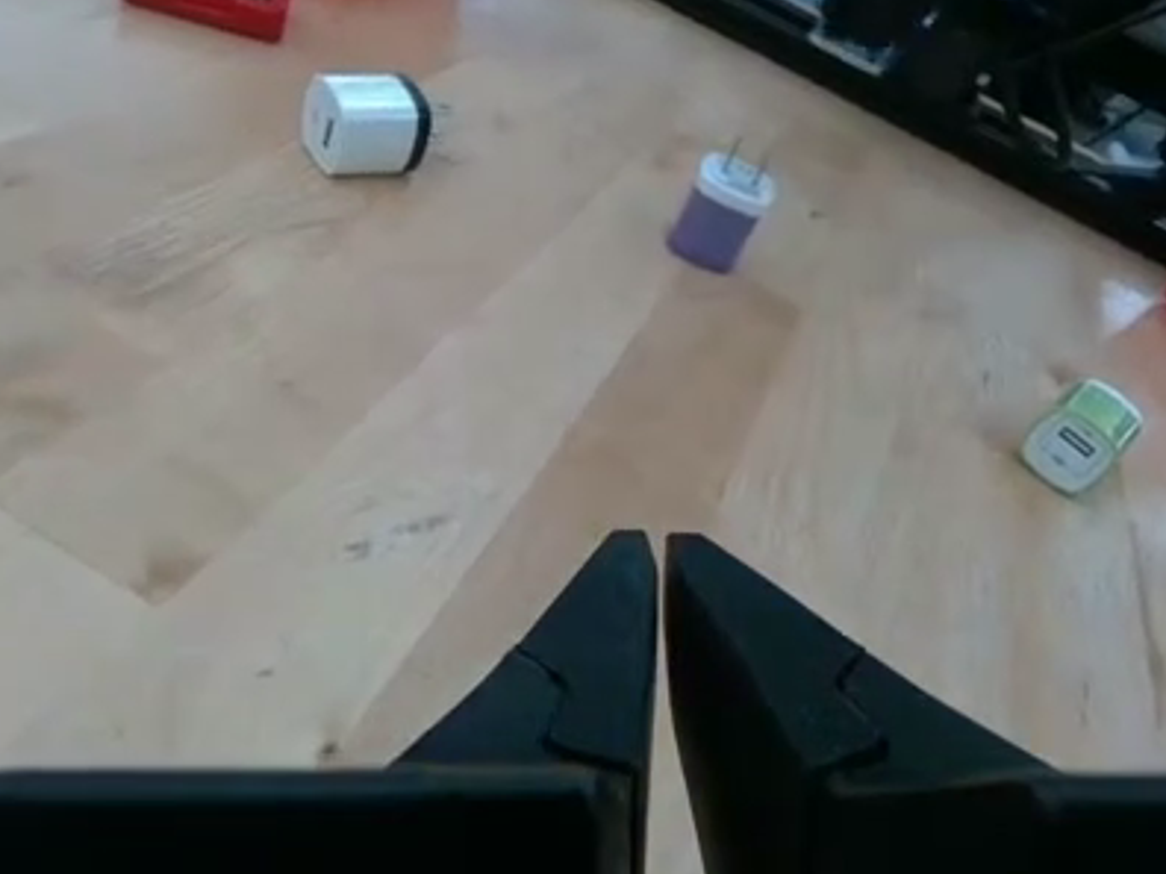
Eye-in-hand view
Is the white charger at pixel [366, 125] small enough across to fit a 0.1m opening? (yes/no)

Yes.

